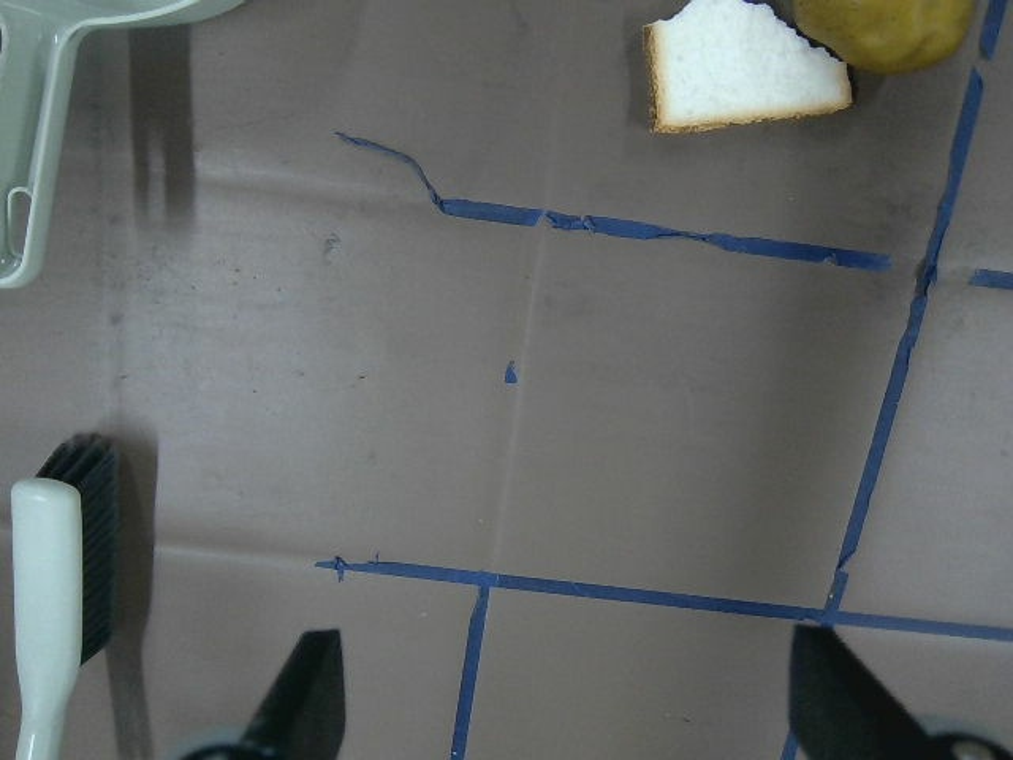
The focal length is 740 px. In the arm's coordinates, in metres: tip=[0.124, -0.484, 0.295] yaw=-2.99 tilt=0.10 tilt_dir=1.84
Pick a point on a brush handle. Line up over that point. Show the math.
Brush handle: pixel (43, 505)
Spot straight below the gripper: (523, 373)
Error right in the image: about -0.273 m
Error up in the image: about -0.056 m
Image right, in the arm's axes = (cos(yaw), sin(yaw)) = (cos(-2.99), sin(-2.99)) = (-0.989, -0.151)
Image up, in the arm's axes = (-sin(yaw), cos(yaw)) = (0.151, -0.989)
Move = error right * image right + error up * image up = -0.273 * (-0.989, -0.151) + (-0.056) * (0.151, -0.989) = (0.262, 0.097) m
Target = tip + move = (0.124, -0.484) + (0.262, 0.097) = (0.386, -0.387) m
Length of the move = sqrt(0.262^2 + 0.097^2) = 0.279 m
Already lined up (within 0.02 m)? 0.279 >= 0.02, so no
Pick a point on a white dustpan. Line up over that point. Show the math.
White dustpan: pixel (43, 32)
Spot straight below the gripper: (523, 373)
Error right in the image: about -0.230 m
Error up in the image: about 0.188 m
Image right, in the arm's axes = (cos(yaw), sin(yaw)) = (cos(-2.99), sin(-2.99)) = (-0.989, -0.151)
Image up, in the arm's axes = (-sin(yaw), cos(yaw)) = (0.151, -0.989)
Move = error right * image right + error up * image up = -0.230 * (-0.989, -0.151) + 0.188 * (0.151, -0.989) = (0.256, -0.151) m
Target = tip + move = (0.124, -0.484) + (0.256, -0.151) = (0.380, -0.635) m
Length of the move = sqrt(0.256^2 + (-0.151)^2) = 0.297 m
Already lined up (within 0.02 m)? 0.297 >= 0.02, so no
